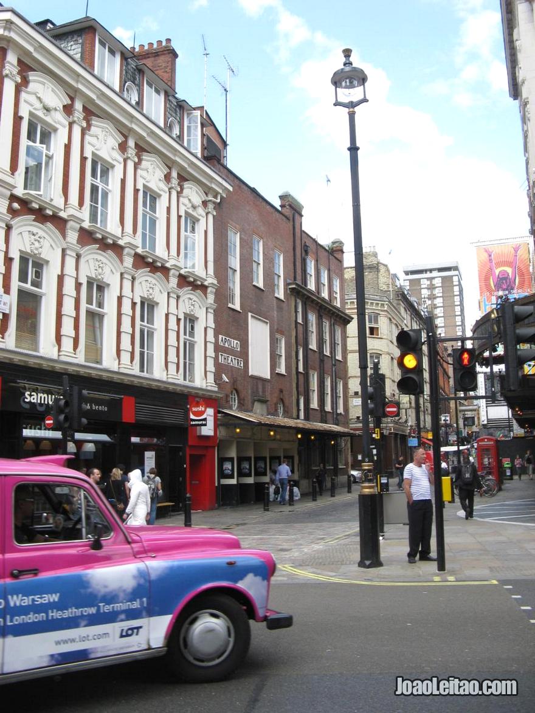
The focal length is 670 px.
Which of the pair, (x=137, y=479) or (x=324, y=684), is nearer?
(x=324, y=684)

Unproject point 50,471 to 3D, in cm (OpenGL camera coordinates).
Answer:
(-158, -83, -489)

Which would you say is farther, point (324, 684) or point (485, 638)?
point (485, 638)

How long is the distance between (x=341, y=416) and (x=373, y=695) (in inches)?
1536

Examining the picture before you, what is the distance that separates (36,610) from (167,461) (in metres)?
19.5

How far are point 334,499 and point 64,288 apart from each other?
17.8 metres

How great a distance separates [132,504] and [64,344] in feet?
26.6

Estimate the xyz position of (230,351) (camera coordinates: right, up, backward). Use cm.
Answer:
(-158, 24, -2903)

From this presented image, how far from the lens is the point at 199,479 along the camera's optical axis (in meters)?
26.2

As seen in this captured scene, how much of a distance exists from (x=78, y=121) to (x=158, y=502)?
12.4 m

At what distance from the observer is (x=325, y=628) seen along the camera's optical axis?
22.9 feet

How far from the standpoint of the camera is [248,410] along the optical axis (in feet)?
99.6

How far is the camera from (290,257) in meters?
37.1

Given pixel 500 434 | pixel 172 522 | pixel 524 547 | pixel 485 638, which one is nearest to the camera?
pixel 485 638

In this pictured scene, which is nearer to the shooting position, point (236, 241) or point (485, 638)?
point (485, 638)

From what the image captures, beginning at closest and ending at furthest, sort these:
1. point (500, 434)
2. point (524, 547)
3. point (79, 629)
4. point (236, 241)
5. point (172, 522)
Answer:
point (79, 629) → point (524, 547) → point (172, 522) → point (236, 241) → point (500, 434)

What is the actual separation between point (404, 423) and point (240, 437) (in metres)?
41.2

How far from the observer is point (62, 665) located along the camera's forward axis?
4.52m

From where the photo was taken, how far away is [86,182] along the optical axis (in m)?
20.8

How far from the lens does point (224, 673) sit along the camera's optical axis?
5148 millimetres

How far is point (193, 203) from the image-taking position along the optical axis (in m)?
26.8

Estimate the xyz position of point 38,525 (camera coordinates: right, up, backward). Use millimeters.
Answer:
(-1620, -1196, -4770)

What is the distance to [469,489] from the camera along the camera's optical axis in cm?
1786
